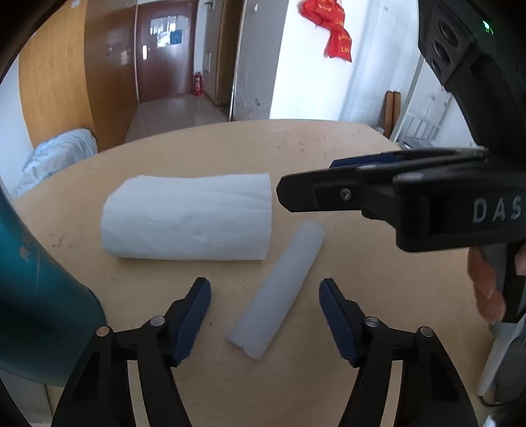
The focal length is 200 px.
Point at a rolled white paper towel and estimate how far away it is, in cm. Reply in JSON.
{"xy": [187, 216], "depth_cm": 11.7}
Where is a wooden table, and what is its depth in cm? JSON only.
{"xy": [329, 148], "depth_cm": 27.2}
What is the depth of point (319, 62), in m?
1.087
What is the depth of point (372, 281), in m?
0.139
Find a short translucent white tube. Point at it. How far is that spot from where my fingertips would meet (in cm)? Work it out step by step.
Where the fingertips would meet: at (263, 281), depth ~ 13.1 cm
Short translucent white tube: at (279, 292), depth ~ 11.9 cm
Ahead = object depth - fingertip depth = 11.9 - 13.1 = -1.2 cm
Right of the fingertips ~ 1.0 cm
Down from the fingertips ~ 0.4 cm
Total distance = sqrt(ahead**2 + right**2 + down**2) = sqrt((-1.2)**2 + 1.0**2 + 0.4**2) = 1.6 cm
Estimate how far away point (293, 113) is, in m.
1.405
